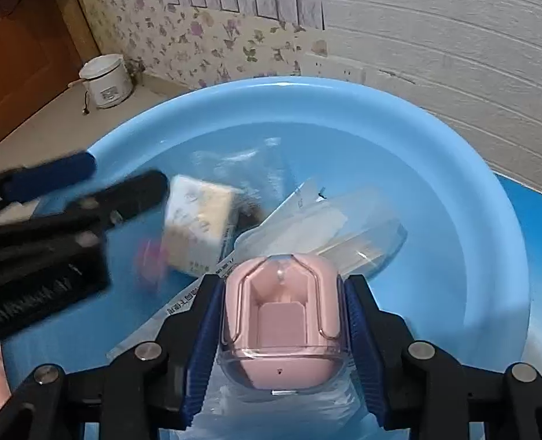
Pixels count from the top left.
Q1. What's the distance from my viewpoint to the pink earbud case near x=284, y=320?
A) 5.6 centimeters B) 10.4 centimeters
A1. B)

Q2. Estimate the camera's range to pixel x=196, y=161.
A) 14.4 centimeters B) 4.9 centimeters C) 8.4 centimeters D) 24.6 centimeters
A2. D)

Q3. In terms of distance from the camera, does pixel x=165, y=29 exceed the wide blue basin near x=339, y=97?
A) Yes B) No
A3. A)

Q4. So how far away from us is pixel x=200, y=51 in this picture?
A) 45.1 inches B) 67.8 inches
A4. A)

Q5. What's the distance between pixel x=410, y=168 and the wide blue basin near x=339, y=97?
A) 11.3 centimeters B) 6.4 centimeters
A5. B)

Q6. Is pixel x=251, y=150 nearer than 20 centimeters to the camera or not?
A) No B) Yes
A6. A)

